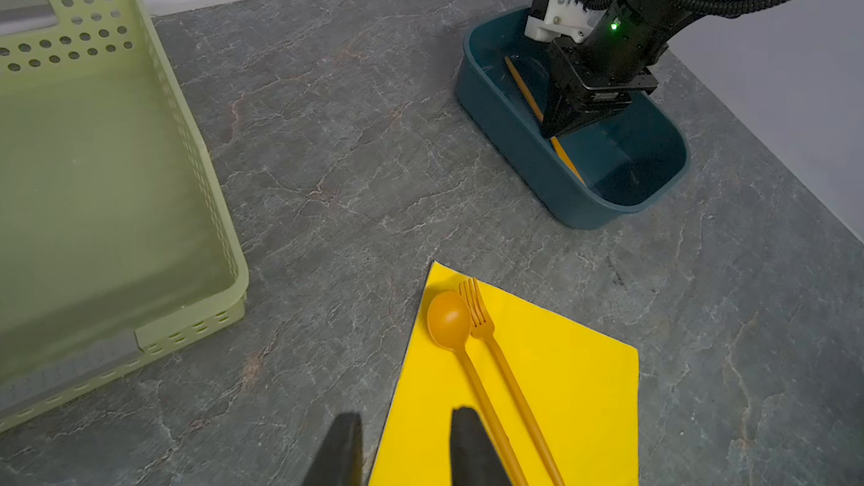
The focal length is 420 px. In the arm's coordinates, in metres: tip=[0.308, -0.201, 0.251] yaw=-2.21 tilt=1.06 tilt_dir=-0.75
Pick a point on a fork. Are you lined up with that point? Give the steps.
Fork: pixel (484, 324)
Going straight down, the gripper lands at: (326, 476)
Error right in the image ≈ 0.126 m
Error up in the image ≈ 0.104 m
Image right, in the arm's axes = (cos(yaw), sin(yaw)) = (cos(-2.21), sin(-2.21)) = (-0.597, -0.803)
Image up, in the arm's axes = (-sin(yaw), cos(yaw)) = (0.803, -0.597)
Move = error right * image right + error up * image up = 0.126 * (-0.597, -0.803) + 0.104 * (0.803, -0.597) = (0.008, -0.163) m
New position = tip + move = (0.308, -0.201) + (0.008, -0.163) = (0.316, -0.364) m
Distance to move = sqrt(0.008^2 + (-0.163)^2) = 0.163 m
Lined up (within 0.02 m)? 0.163 >= 0.02, so no
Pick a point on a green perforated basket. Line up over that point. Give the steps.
Green perforated basket: pixel (17, 241)
Going straight down, the gripper lands at: (326, 476)
Error right in the image ≈ -0.241 m
Error up in the image ≈ 0.140 m
Image right, in the arm's axes = (cos(yaw), sin(yaw)) = (cos(-2.21), sin(-2.21)) = (-0.597, -0.803)
Image up, in the arm's axes = (-sin(yaw), cos(yaw)) = (0.803, -0.597)
Move = error right * image right + error up * image up = -0.241 * (-0.597, -0.803) + 0.140 * (0.803, -0.597) = (0.256, 0.110) m
New position = tip + move = (0.308, -0.201) + (0.256, 0.110) = (0.564, -0.091) m
Distance to move = sqrt(0.256^2 + 0.110^2) = 0.279 m
Lined up already (within 0.02 m)? 0.279 >= 0.02, so no
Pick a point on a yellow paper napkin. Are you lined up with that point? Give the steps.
Yellow paper napkin: pixel (574, 368)
Going straight down, the gripper lands at: (326, 476)
Error right in the image ≈ 0.207 m
Error up in the image ≈ 0.074 m
Image right, in the arm's axes = (cos(yaw), sin(yaw)) = (cos(-2.21), sin(-2.21)) = (-0.597, -0.803)
Image up, in the arm's axes = (-sin(yaw), cos(yaw)) = (0.803, -0.597)
Move = error right * image right + error up * image up = 0.207 * (-0.597, -0.803) + 0.074 * (0.803, -0.597) = (-0.064, -0.210) m
New position = tip + move = (0.308, -0.201) + (-0.064, -0.210) = (0.244, -0.411) m
Distance to move = sqrt((-0.064)^2 + (-0.210)^2) = 0.220 m
Lined up (within 0.02 m)? 0.220 >= 0.02, so no
